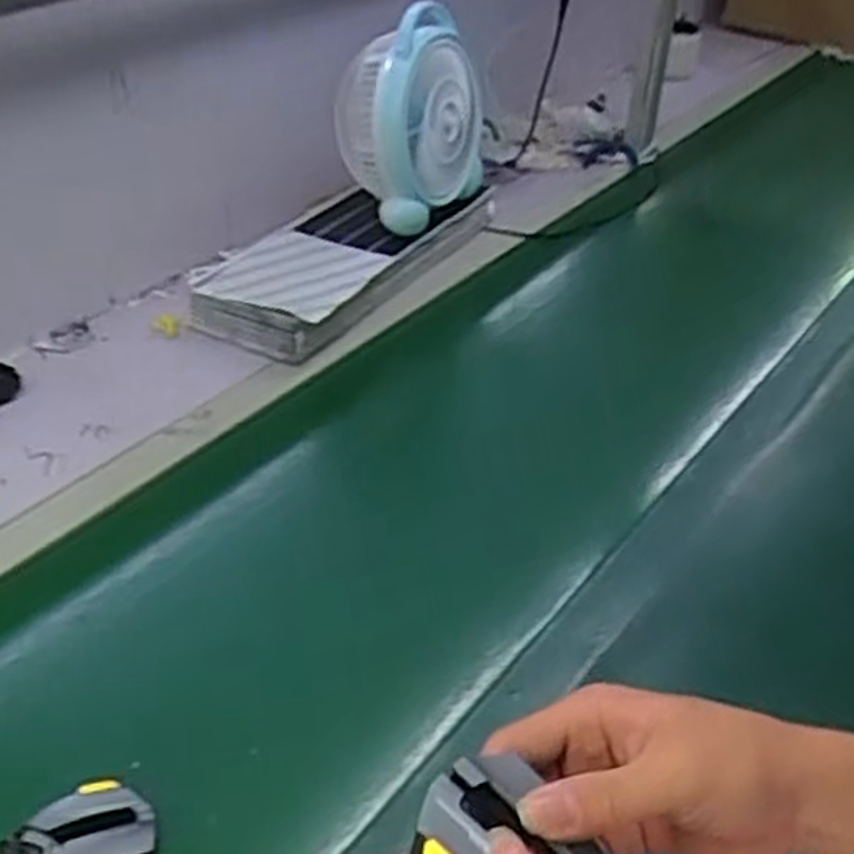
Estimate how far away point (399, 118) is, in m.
1.226
